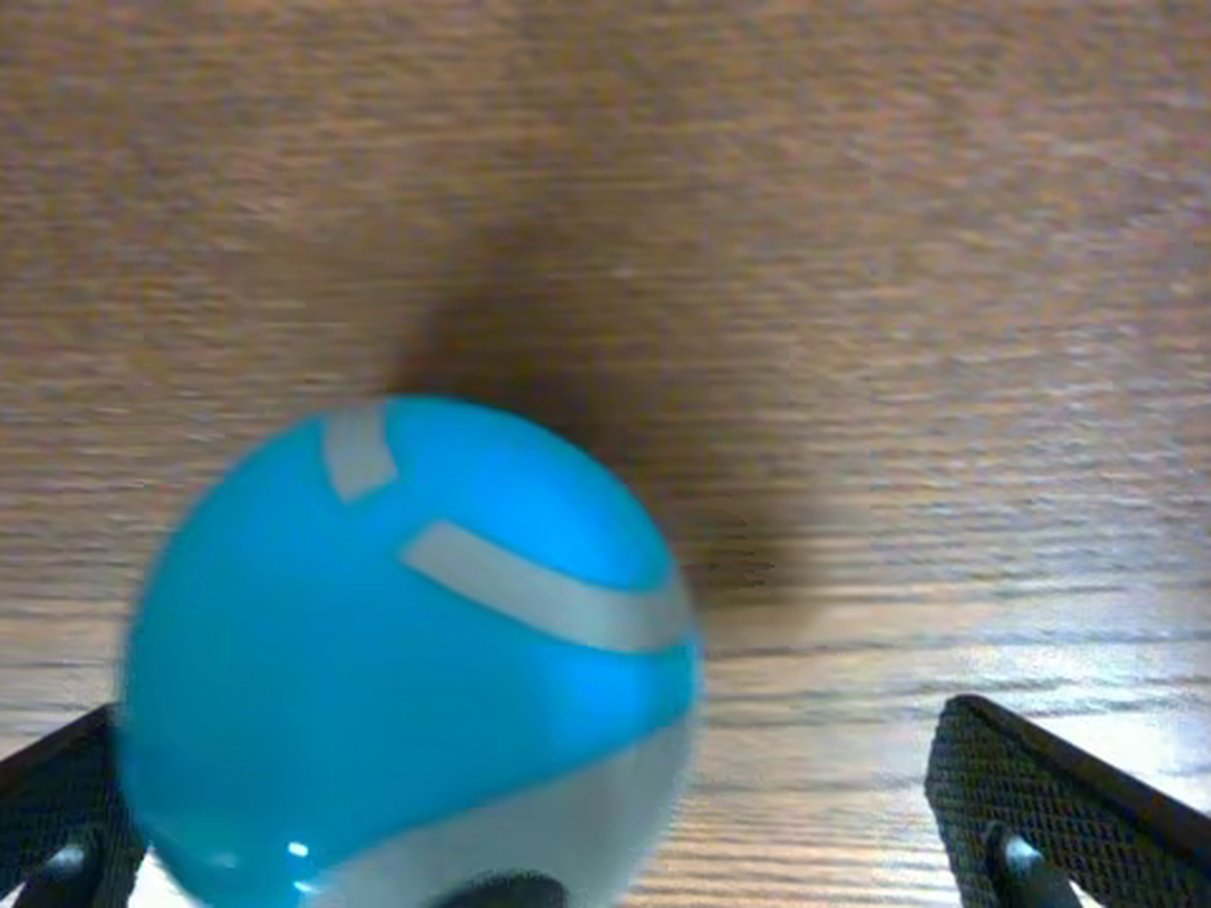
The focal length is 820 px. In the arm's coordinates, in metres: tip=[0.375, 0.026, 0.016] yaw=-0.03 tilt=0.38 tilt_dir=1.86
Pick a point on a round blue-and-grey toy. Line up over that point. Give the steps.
Round blue-and-grey toy: at (409, 672)
Going straight down, the gripper lands at: (540, 745)
Error right in the image ≈ -0.009 m
Error up in the image ≈ 0.015 m
Image right, in the arm's axes = (cos(yaw), sin(yaw)) = (cos(-0.03), sin(-0.03)) = (1.000, -0.030)
Image up, in the arm's axes = (-sin(yaw), cos(yaw)) = (0.030, 1.000)
Move = error right × image right + error up × image up = -0.009 × (1.000, -0.030) + 0.015 × (0.030, 1.000) = (-0.009, 0.015) m
Target = tip + move = (0.375, 0.026) + (-0.009, 0.015) = (0.366, 0.041) m
Length of the move = √((-0.009)² + 0.015²) = 0.017 m
Lined up before moving (within 0.02 m)? 0.017 < 0.02, so yes
